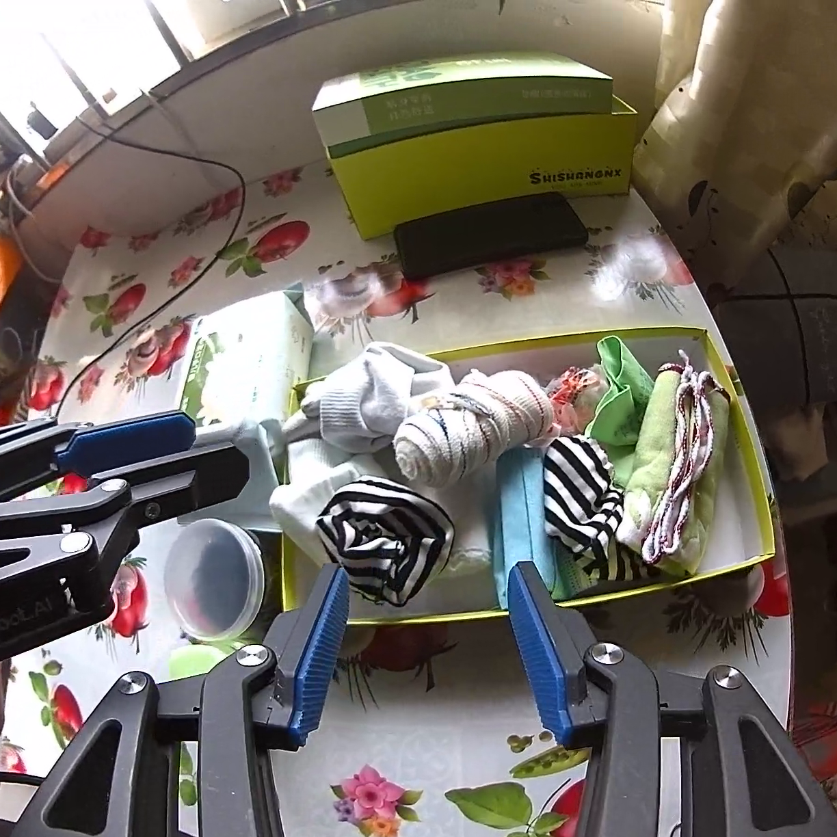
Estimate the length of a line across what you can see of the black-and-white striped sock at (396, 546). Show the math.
True span ≈ 6.4 cm
Edges: (339, 489), (428, 578)
Apparent span = sqrt((428 - 339)^2 + (578 - 489)^2) = 126 px
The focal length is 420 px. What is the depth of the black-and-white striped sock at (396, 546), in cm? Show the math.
Depth = focal length * true span / apparent span = 420 * 6.4 / 126 = 21.3 cm
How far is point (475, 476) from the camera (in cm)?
23.0
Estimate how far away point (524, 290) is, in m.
0.301
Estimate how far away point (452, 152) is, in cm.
27.9
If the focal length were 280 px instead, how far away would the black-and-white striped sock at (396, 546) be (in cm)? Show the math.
Depth = focal length * true span / apparent span = 280 * 6.4 / 126 = 14.2 cm
